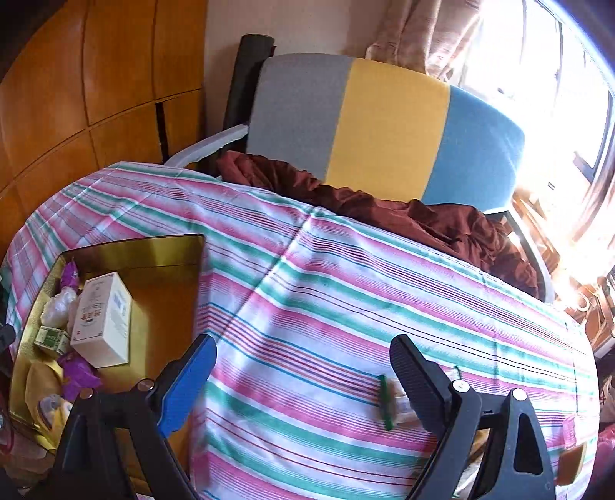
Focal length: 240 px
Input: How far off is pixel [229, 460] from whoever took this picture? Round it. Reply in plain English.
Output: Measured from the camera, pixel [229, 460] is 15 centimeters away.
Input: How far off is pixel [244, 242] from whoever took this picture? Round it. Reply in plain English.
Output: Measured from the camera, pixel [244, 242] is 34 centimeters away.
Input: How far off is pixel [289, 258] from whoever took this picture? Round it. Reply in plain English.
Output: Measured from the camera, pixel [289, 258] is 33 centimeters away.
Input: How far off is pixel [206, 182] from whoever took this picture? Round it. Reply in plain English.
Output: Measured from the camera, pixel [206, 182] is 45 centimeters away.
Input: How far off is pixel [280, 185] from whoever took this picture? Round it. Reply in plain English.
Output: Measured from the camera, pixel [280, 185] is 51 centimeters away.
